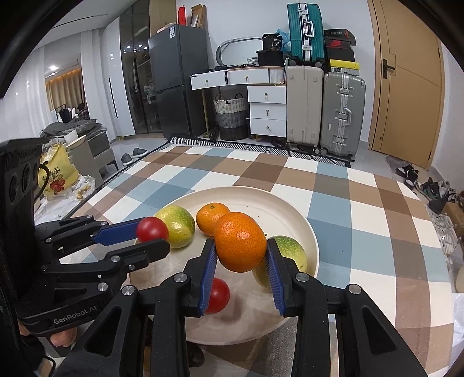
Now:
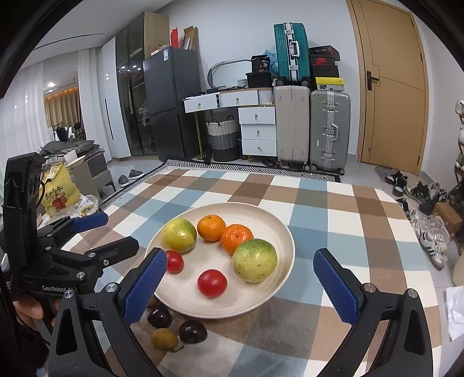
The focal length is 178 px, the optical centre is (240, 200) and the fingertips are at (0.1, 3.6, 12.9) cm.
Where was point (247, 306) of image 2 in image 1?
[259, 328]
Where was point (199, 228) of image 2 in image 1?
[198, 220]
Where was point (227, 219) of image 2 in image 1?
[233, 206]
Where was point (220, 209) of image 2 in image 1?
[226, 194]
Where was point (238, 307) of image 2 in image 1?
[247, 329]
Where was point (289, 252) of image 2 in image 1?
[311, 253]
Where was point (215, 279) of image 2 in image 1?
[216, 290]
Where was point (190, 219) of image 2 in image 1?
[190, 207]
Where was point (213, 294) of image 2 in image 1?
[212, 310]
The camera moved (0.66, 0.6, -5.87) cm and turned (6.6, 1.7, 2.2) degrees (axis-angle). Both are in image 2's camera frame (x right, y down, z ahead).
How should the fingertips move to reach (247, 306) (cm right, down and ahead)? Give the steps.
Same point in image 1: (259, 328)
Lens distortion: too large to triangulate
Estimated depth ≈ 17.2 cm
Right of the camera ≈ 0.8 cm
Down from the camera ≈ 11.7 cm
Offset = (right, down, depth) - fingertips = (0.8, 11.7, 17.2) - (0.1, 3.6, 12.9) = (0.7, 8.1, 4.3) cm
Would the fingertips close on that exact spot? no
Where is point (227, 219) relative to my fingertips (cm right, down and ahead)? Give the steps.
Same point in image 1: (233, 206)
Lens distortion: small
Corrected for the turn = (233, 206) rotated by (-6.6, -1.7, -2.2) degrees = (228, 227)
Disparity in y = 227 - 219 = 8 px, too small to triangulate
Estimated depth ≈ 32.0 cm
Right of the camera = (x - centre x) × depth / focal length = (227 - 240) × 32.0 / 178 = -2.3 cm
Down from the camera = (y - centre y) × depth / focal length = (219 - 200) × 32.0 / 178 = 3.4 cm
Offset = (right, down, depth) - fingertips = (-2.3, 3.4, 32.0) - (0.1, 3.6, 12.9) = (-2.4, -0.2, 19.1) cm
Would the fingertips close on that exact spot? no
